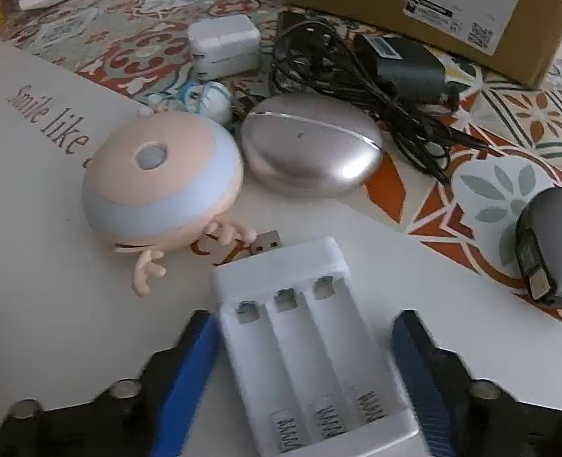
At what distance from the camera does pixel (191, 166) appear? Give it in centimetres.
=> 13.2 centimetres.
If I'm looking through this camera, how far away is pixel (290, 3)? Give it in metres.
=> 0.284 metres.
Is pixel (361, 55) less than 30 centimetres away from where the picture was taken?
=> Yep.
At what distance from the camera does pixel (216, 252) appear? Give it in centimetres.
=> 14.7 centimetres.
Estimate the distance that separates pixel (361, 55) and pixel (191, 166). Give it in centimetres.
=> 12.1 centimetres.
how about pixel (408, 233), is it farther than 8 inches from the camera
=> Nope.
